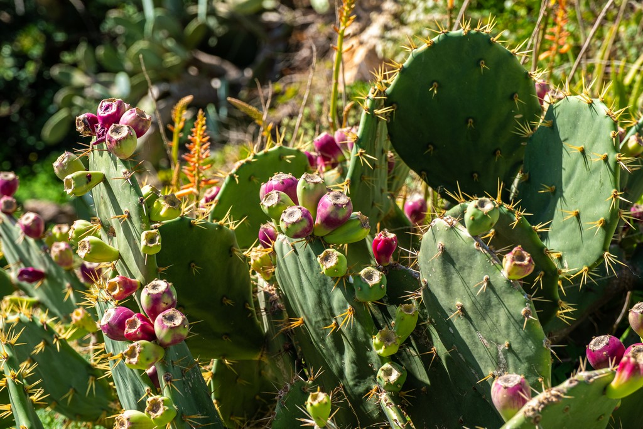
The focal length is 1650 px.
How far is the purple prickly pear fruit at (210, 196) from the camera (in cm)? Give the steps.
Edge pixels: (216, 185), (202, 207)
Real size ≈ 4.0 cm
Size in the image = sqrt((216 - 202)^2 + (207 - 185)^2) = 26 px
Distance from the camera = focal length * real size / size in the image = 1650 * 4.0 / 26 = 253.8 cm
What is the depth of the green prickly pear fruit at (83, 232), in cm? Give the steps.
Edge pixels: (69, 240), (99, 224)
Real size ≈ 4.7 cm
Size in the image = sqrt((99 - 69)^2 + (240 - 224)^2) = 34 px
Distance from the camera = focal length * real size / size in the image = 1650 * 4.7 / 34 = 228.1 cm
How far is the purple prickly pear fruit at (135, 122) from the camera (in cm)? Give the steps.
Edge pixels: (125, 112), (147, 130)
Real size ≈ 3.9 cm
Size in the image = sqrt((147 - 125)^2 + (130 - 112)^2) = 28 px
Distance from the camera = focal length * real size / size in the image = 1650 * 3.9 / 28 = 229.8 cm
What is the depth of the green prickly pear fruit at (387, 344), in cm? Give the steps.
Edge pixels: (379, 330), (391, 355)
Real size ≈ 3.6 cm
Size in the image = sqrt((391 - 379)^2 + (355 - 330)^2) = 28 px
Distance from the camera = focal length * real size / size in the image = 1650 * 3.6 / 28 = 212.1 cm
